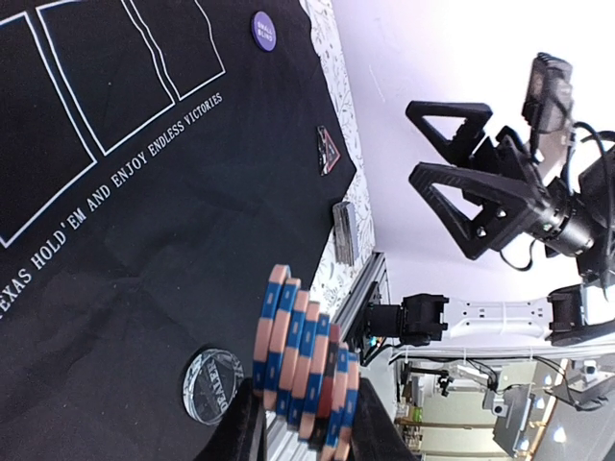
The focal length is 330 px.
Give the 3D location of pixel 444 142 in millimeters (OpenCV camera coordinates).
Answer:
(128, -77, 276)

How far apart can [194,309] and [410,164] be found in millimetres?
560

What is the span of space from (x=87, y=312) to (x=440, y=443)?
218.22 inches

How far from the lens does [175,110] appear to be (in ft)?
0.69

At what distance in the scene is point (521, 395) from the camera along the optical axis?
2.137 ft

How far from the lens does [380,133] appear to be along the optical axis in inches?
26.02

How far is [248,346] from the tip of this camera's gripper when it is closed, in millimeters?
190

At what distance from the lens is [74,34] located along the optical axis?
0.428 ft

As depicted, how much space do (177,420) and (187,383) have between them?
28 millimetres

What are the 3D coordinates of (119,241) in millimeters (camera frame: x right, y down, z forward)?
(-106, 9, 166)

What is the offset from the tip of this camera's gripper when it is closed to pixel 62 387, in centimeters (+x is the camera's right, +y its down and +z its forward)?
(-12.3, 3.0, 2.7)

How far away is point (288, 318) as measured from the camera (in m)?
0.07

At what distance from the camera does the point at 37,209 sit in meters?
0.12

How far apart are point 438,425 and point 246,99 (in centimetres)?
531.8

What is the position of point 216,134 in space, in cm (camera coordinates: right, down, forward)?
(-7.1, -7.3, 25.0)

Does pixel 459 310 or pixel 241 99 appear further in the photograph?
pixel 459 310

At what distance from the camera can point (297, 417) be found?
0.07 metres

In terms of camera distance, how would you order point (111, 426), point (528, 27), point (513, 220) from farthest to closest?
1. point (528, 27)
2. point (513, 220)
3. point (111, 426)

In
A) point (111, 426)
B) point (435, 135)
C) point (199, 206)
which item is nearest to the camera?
point (111, 426)

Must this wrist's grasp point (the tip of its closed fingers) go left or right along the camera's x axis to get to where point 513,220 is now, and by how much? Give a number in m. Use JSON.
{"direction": "right", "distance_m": 0.130}

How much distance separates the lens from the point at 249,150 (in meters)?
0.29

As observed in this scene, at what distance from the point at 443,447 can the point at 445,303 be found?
16.974 feet

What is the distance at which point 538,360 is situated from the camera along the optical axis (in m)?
0.63

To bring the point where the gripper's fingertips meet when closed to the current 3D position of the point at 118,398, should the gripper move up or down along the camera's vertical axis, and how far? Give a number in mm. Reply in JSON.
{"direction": "down", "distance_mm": 48}

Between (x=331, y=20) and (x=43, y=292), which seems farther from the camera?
(x=331, y=20)

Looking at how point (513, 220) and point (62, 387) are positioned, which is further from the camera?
point (513, 220)

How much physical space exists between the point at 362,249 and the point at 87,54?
535mm
